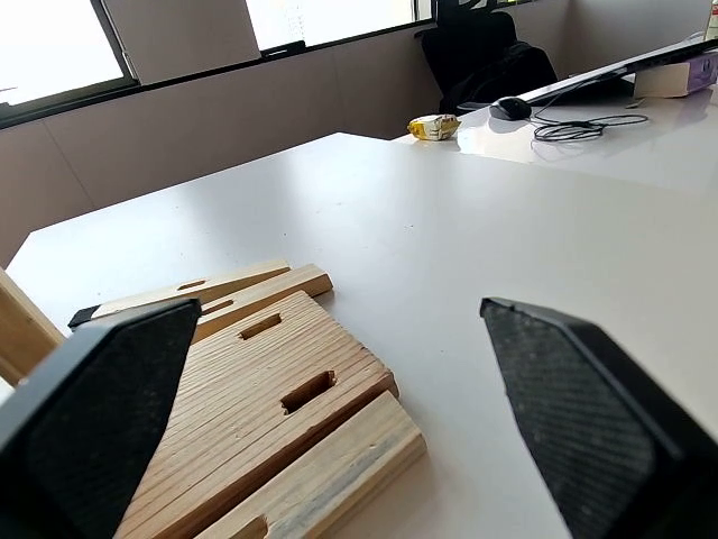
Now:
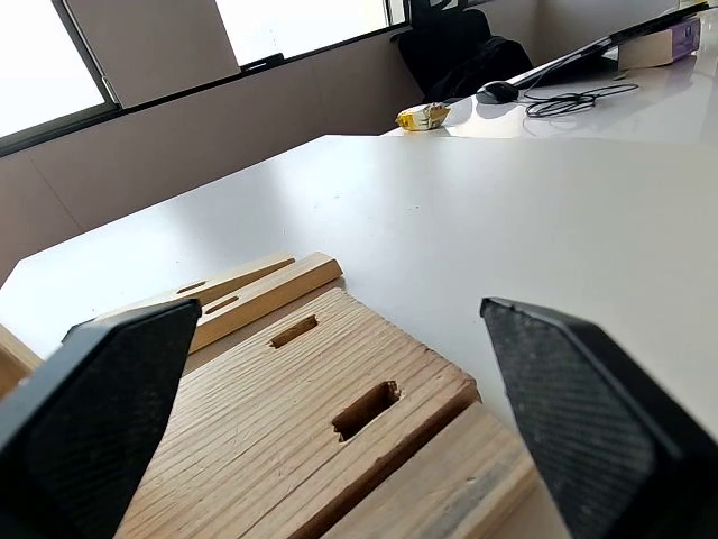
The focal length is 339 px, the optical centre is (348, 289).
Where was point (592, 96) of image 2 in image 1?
[601, 124]
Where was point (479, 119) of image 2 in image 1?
[490, 133]
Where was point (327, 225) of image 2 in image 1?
[326, 232]
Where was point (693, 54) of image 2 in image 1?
[710, 88]
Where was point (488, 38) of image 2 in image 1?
[513, 43]
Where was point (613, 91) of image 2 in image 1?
[622, 121]
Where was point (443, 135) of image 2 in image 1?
[452, 148]
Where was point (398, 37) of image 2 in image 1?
[423, 34]
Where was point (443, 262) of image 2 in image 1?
[428, 286]
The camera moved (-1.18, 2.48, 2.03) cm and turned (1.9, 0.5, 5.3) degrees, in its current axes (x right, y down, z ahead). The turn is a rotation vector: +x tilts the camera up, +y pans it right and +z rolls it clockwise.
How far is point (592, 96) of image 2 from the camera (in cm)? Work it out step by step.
Match in image 1: (601, 124)
Lens distortion: small
Corrected for the turn = (601, 124) rotated by (-1.9, -0.5, -5.3) degrees = (577, 117)
Shift in y = 117 - 96 = 21 px
Pixels from centre = 117 - 289 = -172 px
Depth = (focal length * move down - pixels from centre * move ahead) / shift = (339 * 2.48 - (-172) * 2.03) / 21 = (840.72 - (-349.16)) / 21 = 1189.88 / 21 = 56.7 cm
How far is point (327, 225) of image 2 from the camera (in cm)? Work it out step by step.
Match in image 1: (326, 232)
Lens distortion: small
Corrected for the turn = (326, 232) rotated by (-1.9, -0.5, -5.3) degrees = (319, 246)
Shift in y = 246 - 225 = 21 px
Pixels from centre = 246 - 289 = -43 px
Depth = (focal length * move down - pixels from centre * move ahead) / shift = (339 * 2.48 - (-43) * 2.03) / 21 = (840.72 - (-87.29)) / 21 = 928.01 / 21 = 44.2 cm
